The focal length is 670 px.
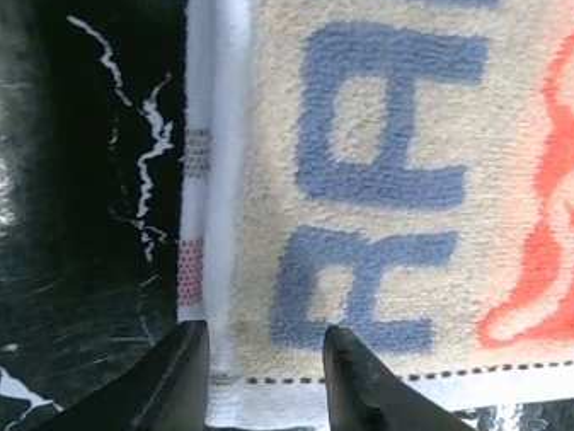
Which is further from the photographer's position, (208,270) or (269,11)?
(208,270)

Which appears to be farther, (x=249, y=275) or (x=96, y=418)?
(x=249, y=275)

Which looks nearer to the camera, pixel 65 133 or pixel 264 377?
pixel 65 133

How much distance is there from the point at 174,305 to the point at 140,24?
0.064 metres

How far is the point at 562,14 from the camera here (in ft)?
0.461

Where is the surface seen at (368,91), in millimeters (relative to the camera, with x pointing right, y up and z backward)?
(16, 25, -136)

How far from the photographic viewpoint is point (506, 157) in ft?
0.495

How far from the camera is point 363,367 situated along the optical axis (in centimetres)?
11.4

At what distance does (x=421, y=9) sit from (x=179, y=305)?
82 millimetres

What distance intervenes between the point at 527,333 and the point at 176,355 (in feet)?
0.329

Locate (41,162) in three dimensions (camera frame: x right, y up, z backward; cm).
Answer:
(-5.0, 1.1, -13.4)

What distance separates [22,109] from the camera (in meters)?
0.129

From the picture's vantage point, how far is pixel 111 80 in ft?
0.430

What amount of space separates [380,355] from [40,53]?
10.4 cm

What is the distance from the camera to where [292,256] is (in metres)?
0.148

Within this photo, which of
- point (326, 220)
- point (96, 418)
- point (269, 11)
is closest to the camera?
point (96, 418)

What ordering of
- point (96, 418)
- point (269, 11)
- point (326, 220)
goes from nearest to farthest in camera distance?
point (96, 418) → point (269, 11) → point (326, 220)

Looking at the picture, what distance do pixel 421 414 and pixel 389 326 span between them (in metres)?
0.070

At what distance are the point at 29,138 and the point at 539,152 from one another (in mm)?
110

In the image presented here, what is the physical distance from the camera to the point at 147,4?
0.417 ft

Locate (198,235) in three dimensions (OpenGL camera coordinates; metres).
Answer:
(-0.020, -0.005, -0.146)

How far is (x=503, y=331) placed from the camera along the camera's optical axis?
0.171 meters

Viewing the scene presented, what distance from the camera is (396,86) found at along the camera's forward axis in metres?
0.137
